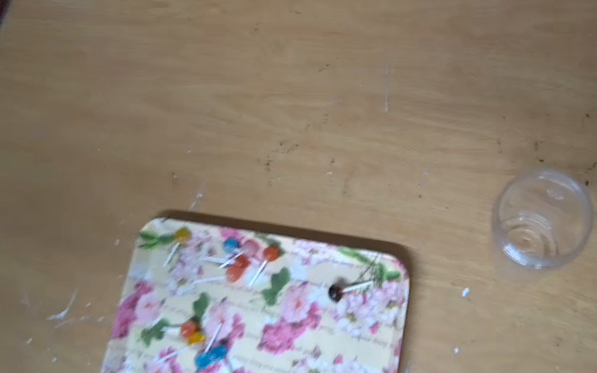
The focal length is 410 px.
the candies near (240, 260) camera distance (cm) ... 40.2
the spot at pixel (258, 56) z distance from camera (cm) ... 47.8
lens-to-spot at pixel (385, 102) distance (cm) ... 39.5
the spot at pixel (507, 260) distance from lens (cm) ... 30.8
